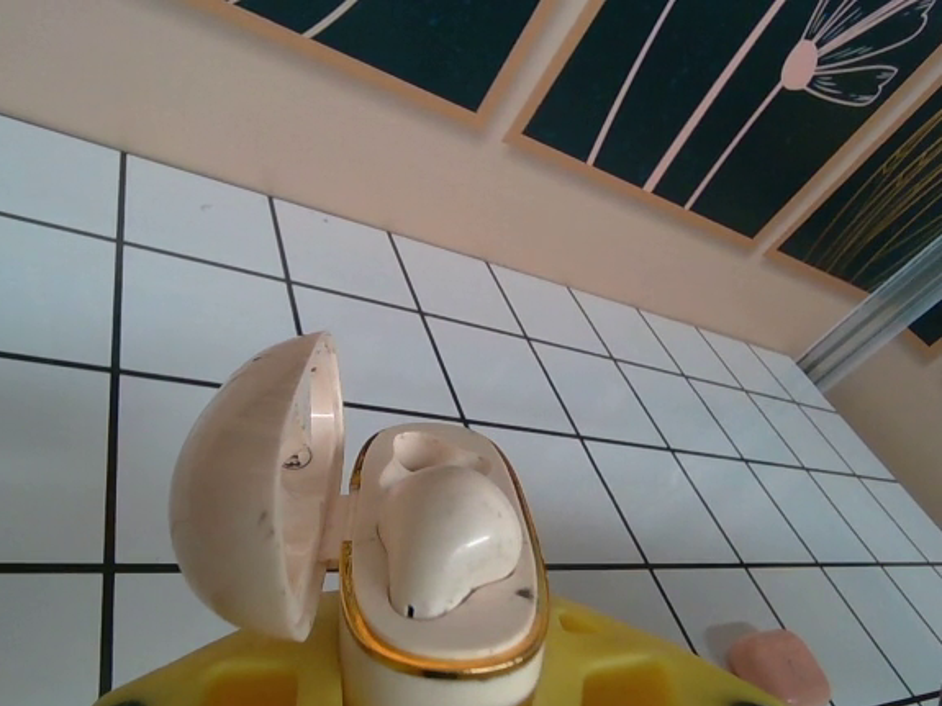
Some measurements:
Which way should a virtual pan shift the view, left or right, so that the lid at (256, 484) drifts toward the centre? left
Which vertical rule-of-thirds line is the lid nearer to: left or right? left
